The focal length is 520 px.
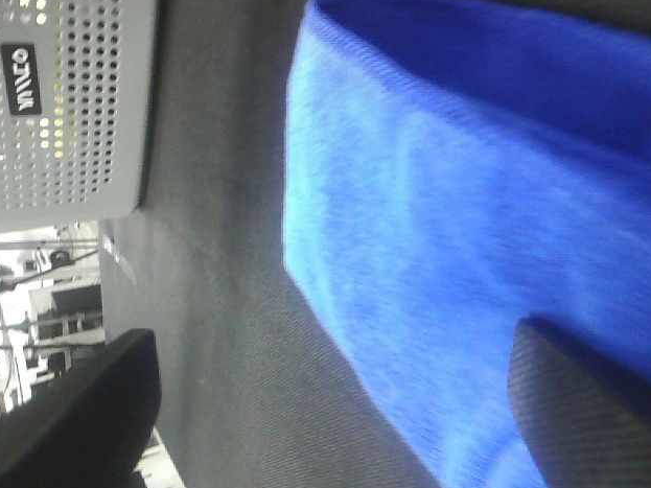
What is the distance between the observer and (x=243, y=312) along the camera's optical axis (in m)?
0.34

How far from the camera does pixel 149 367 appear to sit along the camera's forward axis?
0.379 ft

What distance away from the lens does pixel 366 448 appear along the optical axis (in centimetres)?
24.6

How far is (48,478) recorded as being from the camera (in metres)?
0.08

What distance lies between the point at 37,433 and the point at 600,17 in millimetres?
162

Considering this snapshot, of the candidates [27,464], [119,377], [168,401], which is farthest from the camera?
[168,401]

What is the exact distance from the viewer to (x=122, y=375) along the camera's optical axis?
3.99 inches

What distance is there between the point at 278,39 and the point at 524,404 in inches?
8.66

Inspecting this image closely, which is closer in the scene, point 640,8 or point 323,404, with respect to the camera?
point 640,8

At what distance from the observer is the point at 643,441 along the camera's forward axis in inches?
2.95

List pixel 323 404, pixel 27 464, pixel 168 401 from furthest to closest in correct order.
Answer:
pixel 168 401, pixel 323 404, pixel 27 464

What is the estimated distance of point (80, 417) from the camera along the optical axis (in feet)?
0.28

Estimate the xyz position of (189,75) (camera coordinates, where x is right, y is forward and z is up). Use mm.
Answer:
(-94, 362, 117)

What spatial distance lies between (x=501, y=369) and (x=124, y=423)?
0.10 metres

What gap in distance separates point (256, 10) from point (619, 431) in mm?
268

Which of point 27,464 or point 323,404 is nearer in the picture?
point 27,464

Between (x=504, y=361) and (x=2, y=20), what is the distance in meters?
0.40

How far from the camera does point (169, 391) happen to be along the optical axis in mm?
474

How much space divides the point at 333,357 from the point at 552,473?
16.1cm

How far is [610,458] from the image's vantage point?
0.274 feet

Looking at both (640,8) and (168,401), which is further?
(168,401)

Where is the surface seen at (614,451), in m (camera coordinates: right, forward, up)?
(0.045, 0.082, -0.032)

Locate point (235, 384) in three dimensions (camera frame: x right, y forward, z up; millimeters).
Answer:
(-61, 358, -94)
